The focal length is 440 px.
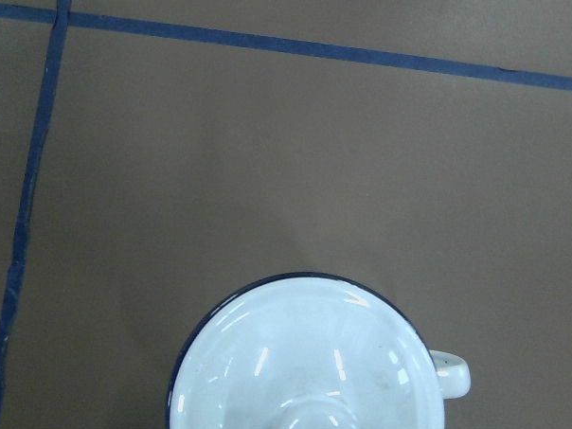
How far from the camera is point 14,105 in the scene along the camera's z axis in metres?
0.285

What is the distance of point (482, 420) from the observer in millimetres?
279

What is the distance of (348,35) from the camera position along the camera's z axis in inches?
11.79

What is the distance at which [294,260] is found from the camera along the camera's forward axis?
28.3cm

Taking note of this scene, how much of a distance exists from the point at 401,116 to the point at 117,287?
21.5 cm

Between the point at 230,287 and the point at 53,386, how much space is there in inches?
4.81

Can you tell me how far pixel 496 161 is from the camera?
295mm

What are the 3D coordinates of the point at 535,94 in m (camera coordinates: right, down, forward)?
(0.172, -0.083, 0.301)

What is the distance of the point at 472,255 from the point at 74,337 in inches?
10.17

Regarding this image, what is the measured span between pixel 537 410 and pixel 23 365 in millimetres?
324

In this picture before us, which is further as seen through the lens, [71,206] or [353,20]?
[353,20]

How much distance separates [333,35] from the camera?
29.9 centimetres

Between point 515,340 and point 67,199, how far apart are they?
30.2 centimetres

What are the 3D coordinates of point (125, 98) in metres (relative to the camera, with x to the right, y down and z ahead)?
(-0.105, -0.076, 0.289)

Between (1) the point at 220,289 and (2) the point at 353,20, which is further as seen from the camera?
(2) the point at 353,20

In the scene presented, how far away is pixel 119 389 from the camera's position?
10.65 inches

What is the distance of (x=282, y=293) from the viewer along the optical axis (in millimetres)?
187

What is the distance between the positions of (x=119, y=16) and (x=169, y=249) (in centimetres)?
16.0

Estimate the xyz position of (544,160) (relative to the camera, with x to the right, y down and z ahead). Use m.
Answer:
(0.175, -0.037, 0.296)

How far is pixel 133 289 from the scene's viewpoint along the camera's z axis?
27.7 centimetres
